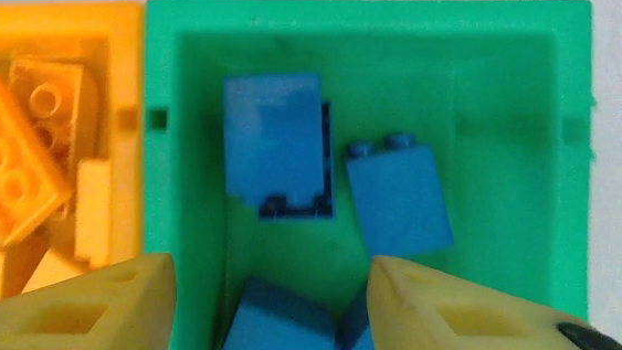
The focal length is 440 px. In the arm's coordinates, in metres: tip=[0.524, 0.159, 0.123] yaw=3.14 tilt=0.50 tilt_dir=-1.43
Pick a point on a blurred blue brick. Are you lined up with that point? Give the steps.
Blurred blue brick: pixel (274, 137)
Where the gripper would land: (286, 214)
Offset right in the picture ≈ -0.003 m
Offset up in the picture ≈ 0.029 m
Picture right, in the arm's axes = (cos(yaw), sin(yaw)) = (cos(3.14), sin(3.14)) = (-1.000, 0.002)
Picture up, in the arm's axes = (-sin(yaw), cos(yaw)) = (-0.002, -1.000)
Move = offset right × picture right + offset up × picture up = -0.003 × (-1.000, 0.002) + 0.029 × (-0.002, -1.000) = (0.003, -0.029) m
Goal = tip + move = (0.524, 0.159) + (0.003, -0.029) = (0.527, 0.130) m
Distance to move = √(0.003² + (-0.029)²) = 0.029 m
Lined up (within 0.02 m)? 0.029 ≥ 0.02, so no
